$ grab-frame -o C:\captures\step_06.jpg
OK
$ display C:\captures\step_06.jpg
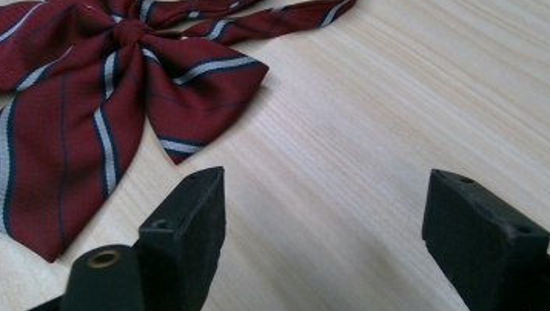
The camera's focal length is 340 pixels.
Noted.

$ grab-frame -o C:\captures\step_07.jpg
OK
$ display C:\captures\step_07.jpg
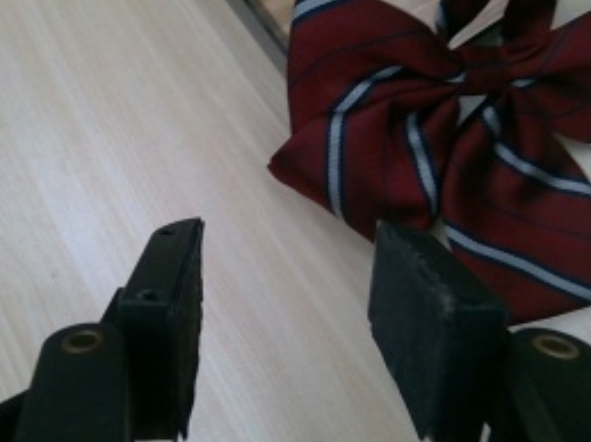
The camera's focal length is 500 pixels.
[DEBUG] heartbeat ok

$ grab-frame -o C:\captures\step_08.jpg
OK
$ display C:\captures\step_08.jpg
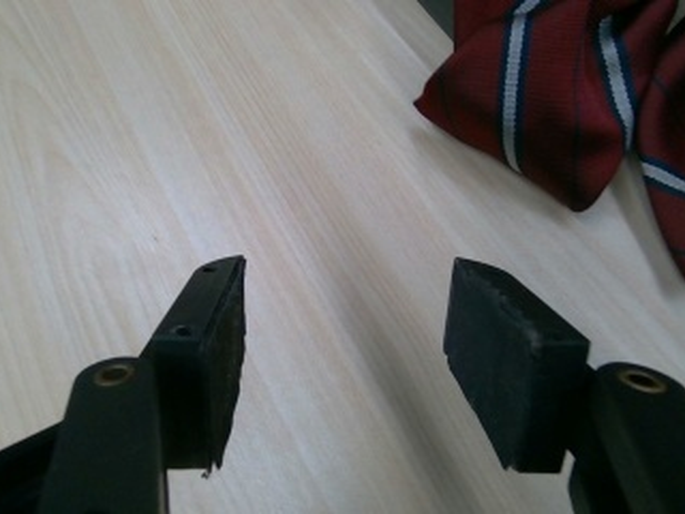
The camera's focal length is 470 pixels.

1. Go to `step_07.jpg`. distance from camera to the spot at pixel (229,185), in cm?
21.4 cm.
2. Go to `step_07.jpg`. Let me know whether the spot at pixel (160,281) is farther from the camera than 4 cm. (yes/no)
Yes.
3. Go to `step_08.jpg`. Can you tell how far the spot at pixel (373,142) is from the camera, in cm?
17.3 cm.
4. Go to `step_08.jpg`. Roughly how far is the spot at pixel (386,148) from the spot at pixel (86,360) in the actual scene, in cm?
13.8 cm.
